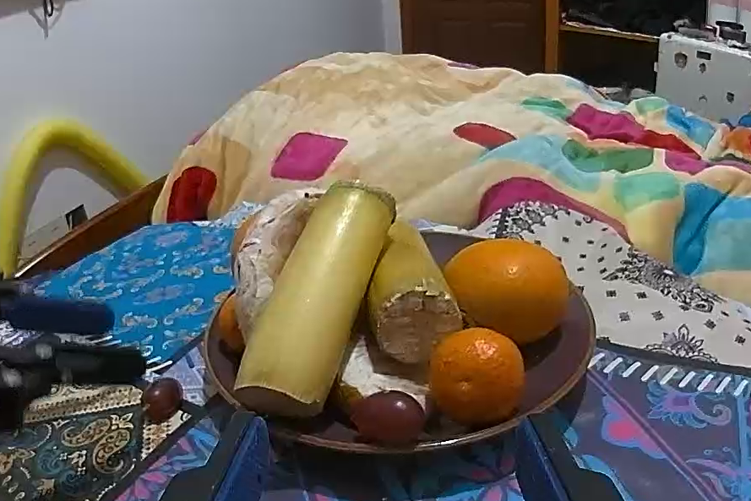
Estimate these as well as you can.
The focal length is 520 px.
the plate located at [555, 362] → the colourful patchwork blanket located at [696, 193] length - 385mm
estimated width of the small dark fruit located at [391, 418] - 19mm
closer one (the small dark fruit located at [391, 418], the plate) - the small dark fruit
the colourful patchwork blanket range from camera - 482mm
